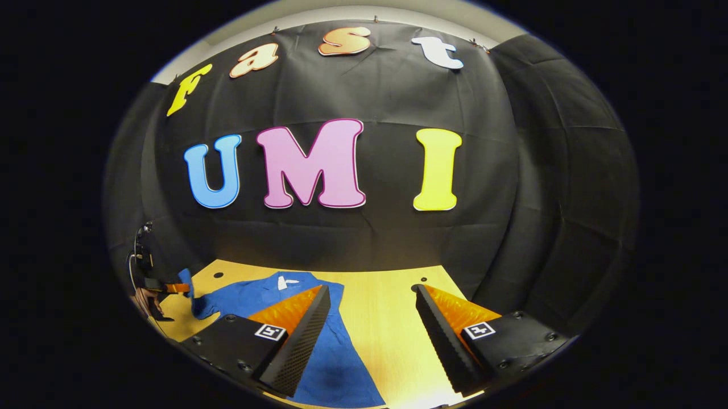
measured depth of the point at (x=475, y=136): 54 centimetres.
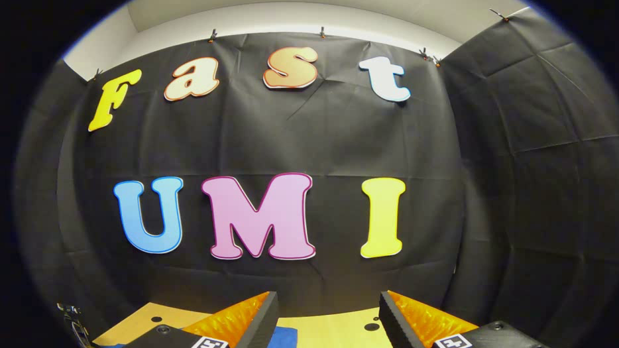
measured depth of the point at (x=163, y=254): 59 centimetres.
